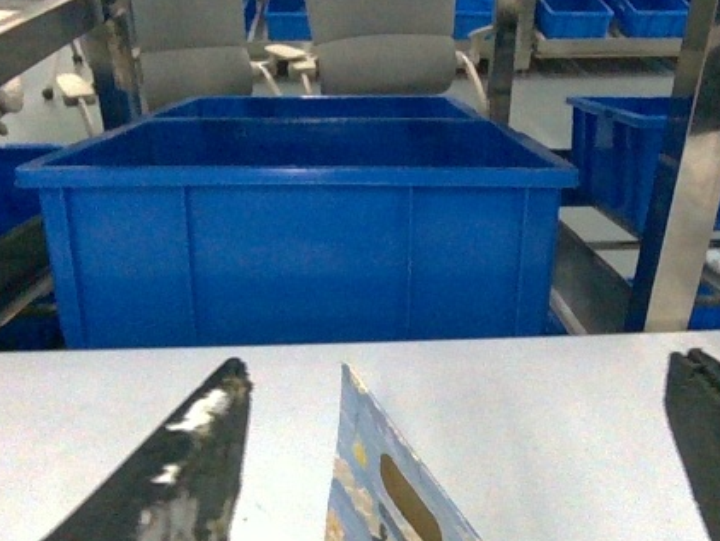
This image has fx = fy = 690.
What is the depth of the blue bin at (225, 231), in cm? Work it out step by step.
Real span ≈ 43.2 cm
Edges: (46, 235), (554, 224)
Span in the image = sqrt((554 - 46)^2 + (235 - 224)^2) = 508 px
Depth = focal length * real span / span in the image = 690 * 43.2 / 508 = 58.7 cm
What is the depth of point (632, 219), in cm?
100.3
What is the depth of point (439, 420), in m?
0.48
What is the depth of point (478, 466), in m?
0.44
